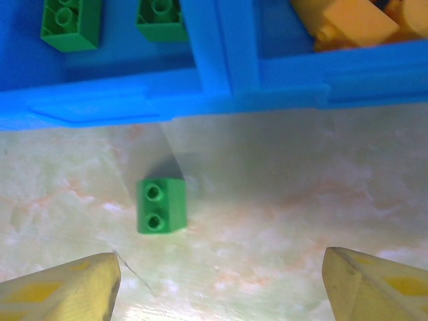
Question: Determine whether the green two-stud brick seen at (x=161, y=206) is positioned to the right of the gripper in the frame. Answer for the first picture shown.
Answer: No

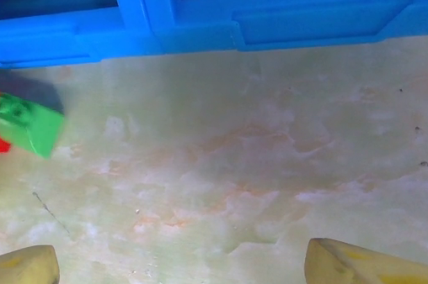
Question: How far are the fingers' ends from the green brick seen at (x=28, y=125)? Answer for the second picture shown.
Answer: Around 0.140 metres

